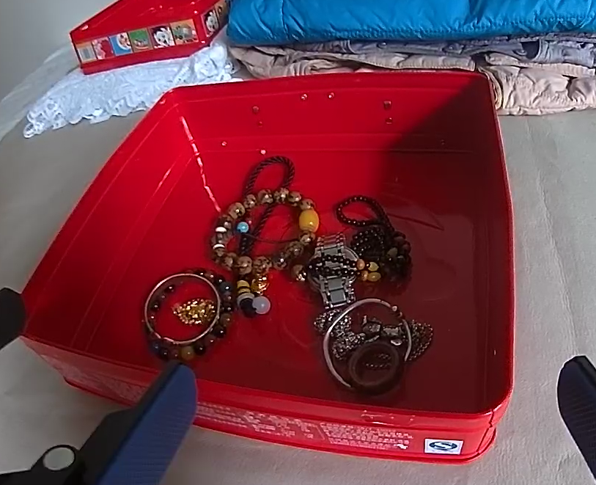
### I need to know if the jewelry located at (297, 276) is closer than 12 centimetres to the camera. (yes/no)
No

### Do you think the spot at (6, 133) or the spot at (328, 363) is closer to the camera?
The spot at (328, 363)

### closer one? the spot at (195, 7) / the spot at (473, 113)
The spot at (473, 113)

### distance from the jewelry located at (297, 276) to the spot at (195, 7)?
38.3 centimetres

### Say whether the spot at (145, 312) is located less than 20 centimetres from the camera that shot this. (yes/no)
No

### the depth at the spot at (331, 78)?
30.6 centimetres

